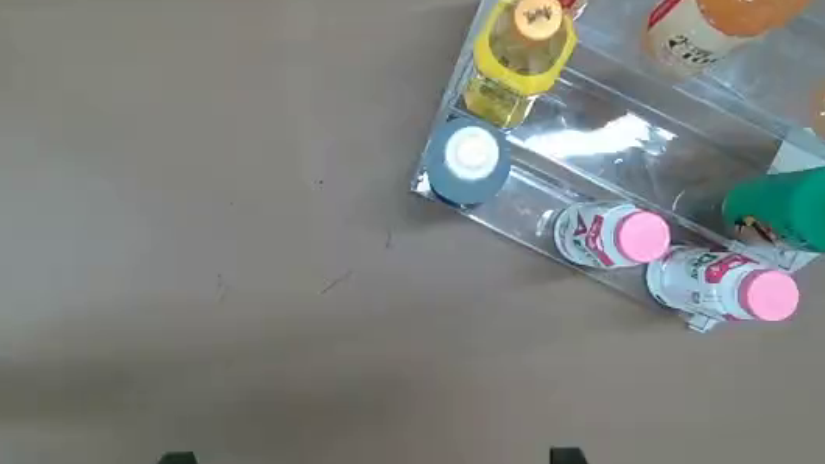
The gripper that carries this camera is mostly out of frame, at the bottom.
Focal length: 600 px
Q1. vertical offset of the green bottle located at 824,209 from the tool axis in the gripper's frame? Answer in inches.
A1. 1.8 inches up

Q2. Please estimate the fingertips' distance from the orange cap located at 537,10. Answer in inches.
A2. Approx. 11.1 inches

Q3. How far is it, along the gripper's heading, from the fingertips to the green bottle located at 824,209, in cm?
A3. Approx. 27.6 centimetres

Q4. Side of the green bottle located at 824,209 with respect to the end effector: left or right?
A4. Right

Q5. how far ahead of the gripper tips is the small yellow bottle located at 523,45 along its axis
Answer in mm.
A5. Approx. 225 millimetres

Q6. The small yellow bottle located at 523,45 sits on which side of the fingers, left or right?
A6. Right

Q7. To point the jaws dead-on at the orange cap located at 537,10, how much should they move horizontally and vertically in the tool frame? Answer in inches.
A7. 3.1 inches right; 6.5 inches up

